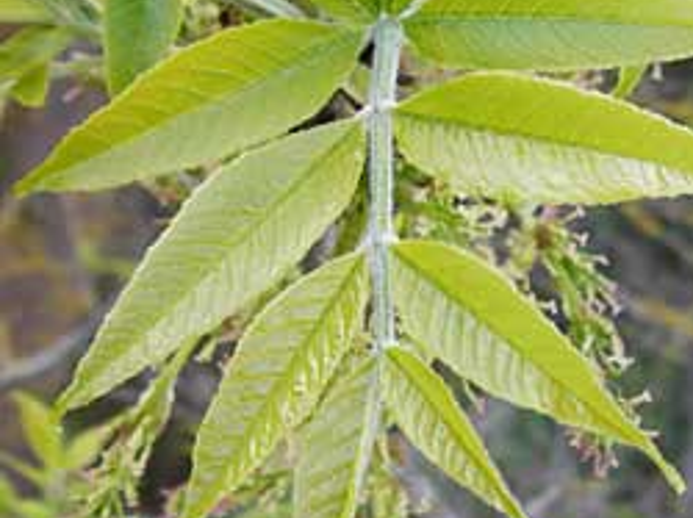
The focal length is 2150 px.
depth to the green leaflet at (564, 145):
32 centimeters
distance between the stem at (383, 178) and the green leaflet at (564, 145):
3 centimeters
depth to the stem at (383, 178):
33 centimeters
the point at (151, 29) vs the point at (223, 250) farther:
The point at (151, 29)
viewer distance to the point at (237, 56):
32 centimeters
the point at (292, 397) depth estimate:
31 centimeters
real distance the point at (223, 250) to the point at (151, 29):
7 centimeters
